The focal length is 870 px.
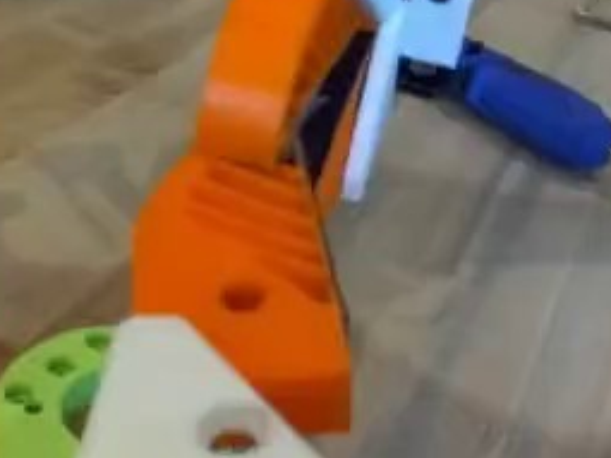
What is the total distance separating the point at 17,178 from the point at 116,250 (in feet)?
0.24

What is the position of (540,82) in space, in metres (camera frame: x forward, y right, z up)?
(0.574, 0.157, 0.098)

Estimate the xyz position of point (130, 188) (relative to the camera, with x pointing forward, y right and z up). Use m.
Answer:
(0.464, -0.092, 0.022)

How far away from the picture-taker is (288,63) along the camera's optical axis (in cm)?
16.4

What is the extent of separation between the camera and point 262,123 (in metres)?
0.16

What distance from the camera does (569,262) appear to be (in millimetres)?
487

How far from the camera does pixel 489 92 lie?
1.896ft

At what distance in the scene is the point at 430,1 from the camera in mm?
251

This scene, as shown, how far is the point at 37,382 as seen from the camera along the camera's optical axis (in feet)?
1.07

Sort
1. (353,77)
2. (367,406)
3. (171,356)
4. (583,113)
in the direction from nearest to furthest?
(171,356) → (353,77) → (367,406) → (583,113)

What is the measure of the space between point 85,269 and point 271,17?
0.26 meters

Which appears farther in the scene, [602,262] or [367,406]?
[602,262]

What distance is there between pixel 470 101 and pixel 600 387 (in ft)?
0.80

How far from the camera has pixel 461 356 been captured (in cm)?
41.1

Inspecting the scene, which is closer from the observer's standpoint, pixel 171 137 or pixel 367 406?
pixel 367 406

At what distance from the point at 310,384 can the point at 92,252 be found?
0.30 meters

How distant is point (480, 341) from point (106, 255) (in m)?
0.18

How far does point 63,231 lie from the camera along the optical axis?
42.7 cm

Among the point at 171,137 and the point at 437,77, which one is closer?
the point at 171,137

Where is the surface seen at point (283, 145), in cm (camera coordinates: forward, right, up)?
(16.1, -0.4, 1.6)

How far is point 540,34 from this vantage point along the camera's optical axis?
755mm

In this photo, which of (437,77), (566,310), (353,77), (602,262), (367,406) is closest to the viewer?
(353,77)

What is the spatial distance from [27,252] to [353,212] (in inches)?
6.86
